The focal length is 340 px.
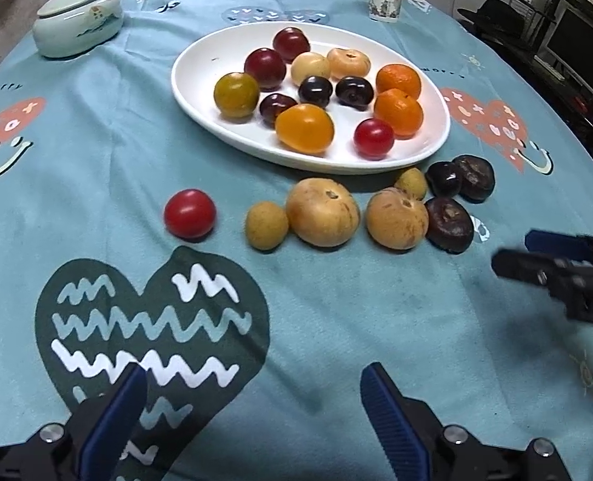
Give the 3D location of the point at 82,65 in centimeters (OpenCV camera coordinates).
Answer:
(-25.1, -22.6, 31.2)

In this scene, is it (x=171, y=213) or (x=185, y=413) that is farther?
(x=171, y=213)

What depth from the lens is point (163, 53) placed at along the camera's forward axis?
1.095 feet

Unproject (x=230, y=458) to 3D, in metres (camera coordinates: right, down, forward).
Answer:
(-0.029, 0.104, 0.134)

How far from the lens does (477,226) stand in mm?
250

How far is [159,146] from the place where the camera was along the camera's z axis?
242mm

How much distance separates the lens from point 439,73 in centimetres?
39.8

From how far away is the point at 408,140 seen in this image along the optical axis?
0.281 metres

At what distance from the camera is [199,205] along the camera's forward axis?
0.192 meters

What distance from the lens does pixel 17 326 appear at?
0.147m

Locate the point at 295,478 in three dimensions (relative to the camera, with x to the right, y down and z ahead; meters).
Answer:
(0.003, 0.114, 0.133)

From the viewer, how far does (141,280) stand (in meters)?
0.179

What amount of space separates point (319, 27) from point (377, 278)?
0.314m

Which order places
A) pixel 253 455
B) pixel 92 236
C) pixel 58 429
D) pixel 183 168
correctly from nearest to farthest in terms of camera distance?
pixel 58 429, pixel 253 455, pixel 92 236, pixel 183 168

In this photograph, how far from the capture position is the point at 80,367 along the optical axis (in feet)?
0.472

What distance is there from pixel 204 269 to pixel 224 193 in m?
0.061

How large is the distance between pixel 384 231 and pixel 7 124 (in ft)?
1.224

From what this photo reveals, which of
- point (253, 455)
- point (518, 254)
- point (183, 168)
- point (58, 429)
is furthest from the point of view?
point (183, 168)

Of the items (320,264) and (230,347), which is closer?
(230,347)

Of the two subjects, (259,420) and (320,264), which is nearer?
(259,420)

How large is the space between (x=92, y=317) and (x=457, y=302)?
228mm

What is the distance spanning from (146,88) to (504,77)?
53.6 cm

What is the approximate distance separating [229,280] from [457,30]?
2.234ft
